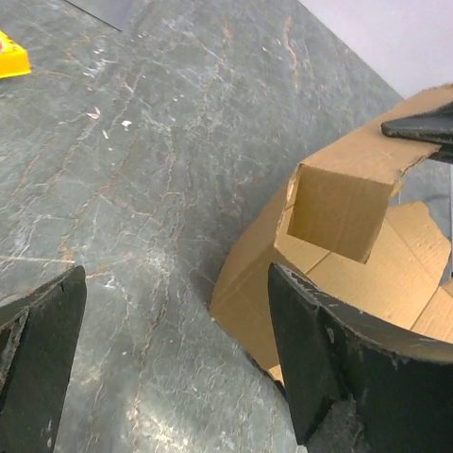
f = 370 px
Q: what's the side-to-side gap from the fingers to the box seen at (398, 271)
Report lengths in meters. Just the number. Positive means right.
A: 0.197
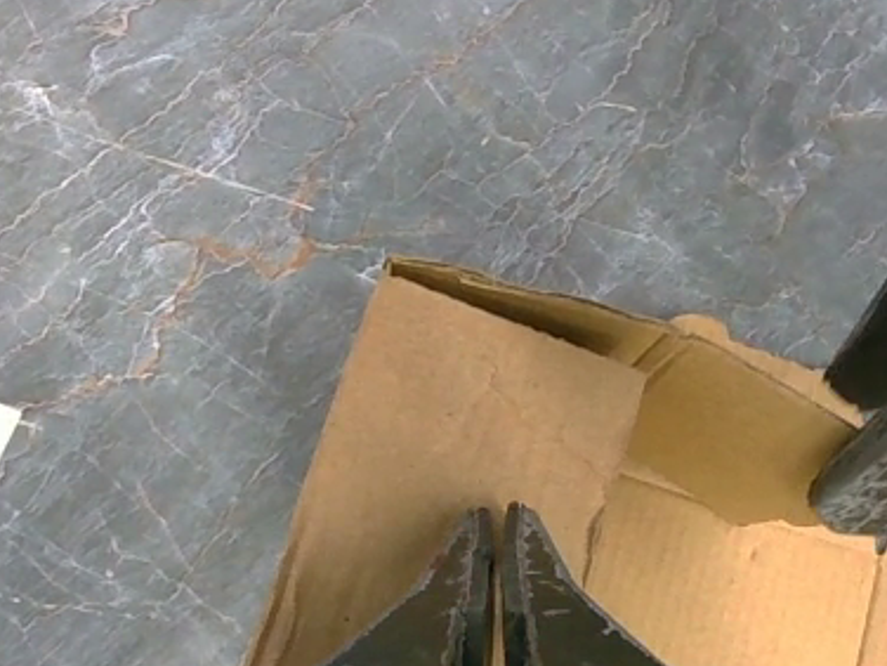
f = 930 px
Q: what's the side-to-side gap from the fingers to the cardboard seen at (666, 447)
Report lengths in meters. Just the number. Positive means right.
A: 0.037
